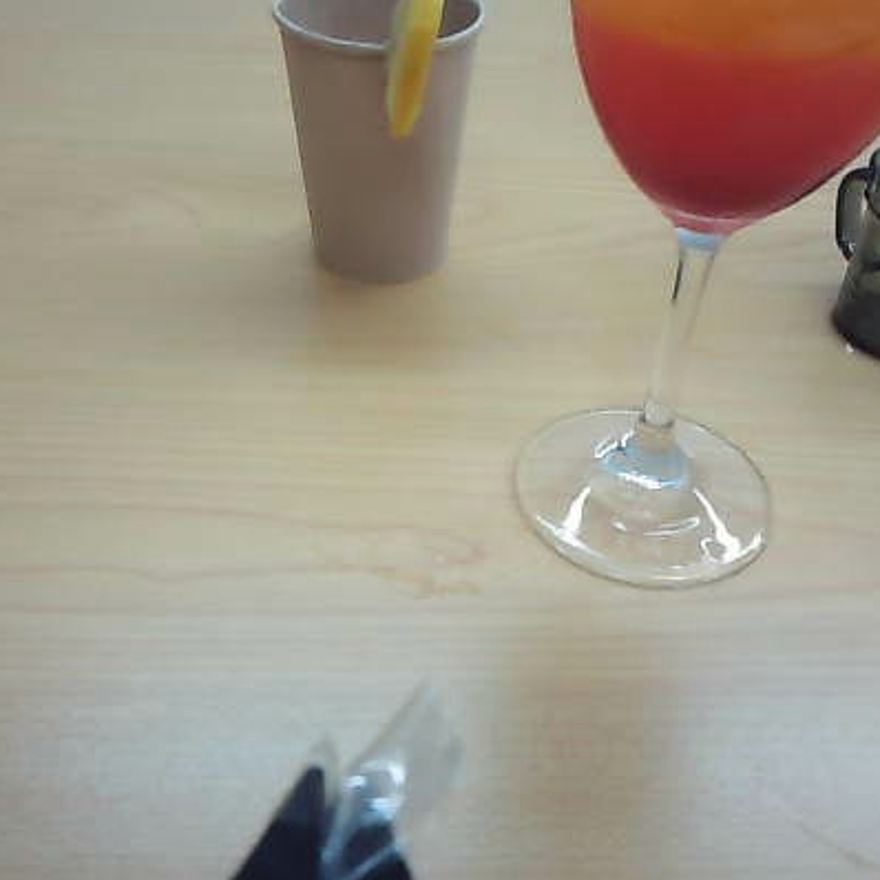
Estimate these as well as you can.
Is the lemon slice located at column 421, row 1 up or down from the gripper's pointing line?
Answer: The gripper should go up.
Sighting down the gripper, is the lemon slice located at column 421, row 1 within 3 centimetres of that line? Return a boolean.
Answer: False
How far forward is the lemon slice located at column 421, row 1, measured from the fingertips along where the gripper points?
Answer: About 24.3 centimetres along the axis.
